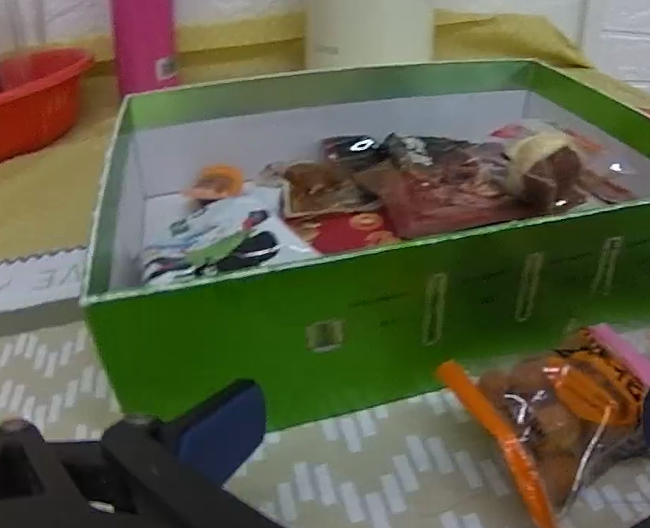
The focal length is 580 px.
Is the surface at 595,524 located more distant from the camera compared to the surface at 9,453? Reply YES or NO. YES.
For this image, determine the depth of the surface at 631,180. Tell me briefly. The depth is 30.0 cm.
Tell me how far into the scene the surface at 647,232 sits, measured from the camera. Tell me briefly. Roughly 20.2 cm from the viewpoint.
